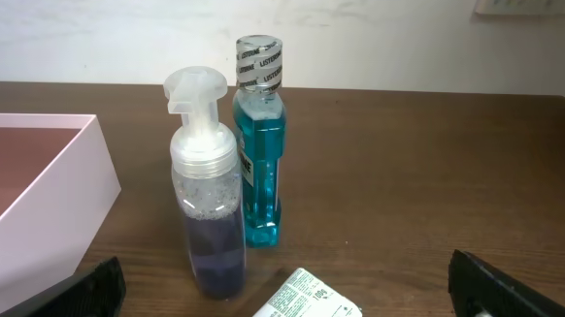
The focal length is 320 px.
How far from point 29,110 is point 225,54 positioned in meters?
0.33

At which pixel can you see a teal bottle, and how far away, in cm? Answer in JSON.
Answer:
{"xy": [261, 160], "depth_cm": 22.7}

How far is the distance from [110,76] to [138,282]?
1.536 feet

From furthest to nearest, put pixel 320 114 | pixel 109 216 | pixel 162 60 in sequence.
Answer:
pixel 162 60 > pixel 320 114 > pixel 109 216

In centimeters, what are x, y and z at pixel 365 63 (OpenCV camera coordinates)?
(15.2, -17.5, 58.3)

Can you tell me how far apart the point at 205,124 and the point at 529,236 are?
331mm

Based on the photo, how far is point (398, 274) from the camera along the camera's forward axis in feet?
0.89

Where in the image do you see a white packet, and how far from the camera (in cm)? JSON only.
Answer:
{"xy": [301, 313], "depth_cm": 20.5}

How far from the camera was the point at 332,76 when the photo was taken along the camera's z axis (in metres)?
0.60

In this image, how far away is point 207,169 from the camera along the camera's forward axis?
0.18m

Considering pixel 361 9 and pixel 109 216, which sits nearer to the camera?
pixel 109 216

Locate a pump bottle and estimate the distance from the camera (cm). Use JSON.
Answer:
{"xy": [204, 207], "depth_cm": 18.8}

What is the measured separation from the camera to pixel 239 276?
0.782ft

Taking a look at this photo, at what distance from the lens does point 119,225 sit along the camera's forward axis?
0.30m

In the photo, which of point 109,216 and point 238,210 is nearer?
point 238,210

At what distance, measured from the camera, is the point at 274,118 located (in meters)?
0.21

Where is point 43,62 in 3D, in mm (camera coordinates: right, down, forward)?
(-443, -178, 565)

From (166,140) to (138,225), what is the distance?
0.16 metres

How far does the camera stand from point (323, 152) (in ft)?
1.38

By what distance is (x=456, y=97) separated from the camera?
0.60 metres
